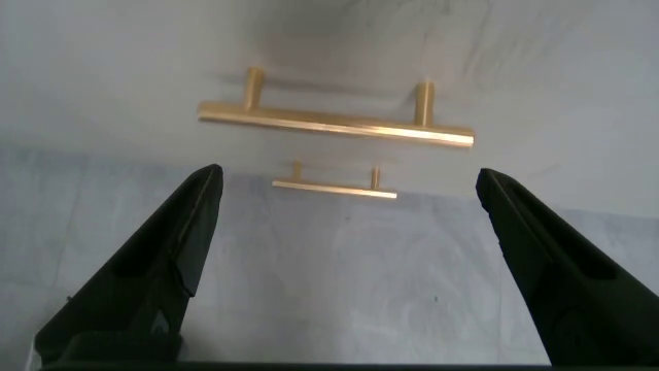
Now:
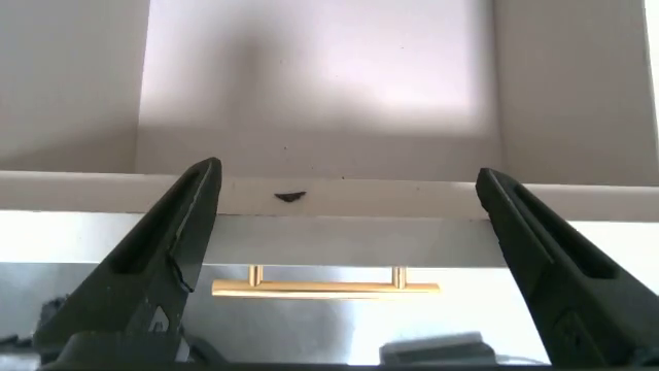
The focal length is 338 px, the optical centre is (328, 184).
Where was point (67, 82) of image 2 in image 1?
out of view
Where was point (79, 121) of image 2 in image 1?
out of view
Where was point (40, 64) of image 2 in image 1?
out of view
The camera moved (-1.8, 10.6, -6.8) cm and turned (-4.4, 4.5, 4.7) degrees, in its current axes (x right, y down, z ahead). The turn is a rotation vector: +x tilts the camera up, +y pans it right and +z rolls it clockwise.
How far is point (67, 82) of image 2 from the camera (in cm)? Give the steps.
Match in image 1: out of view, so can't triangulate
Depth by eye: about 21.8 cm
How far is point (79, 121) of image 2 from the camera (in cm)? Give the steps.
Match in image 1: out of view, so can't triangulate
Depth by eye: about 22.9 cm
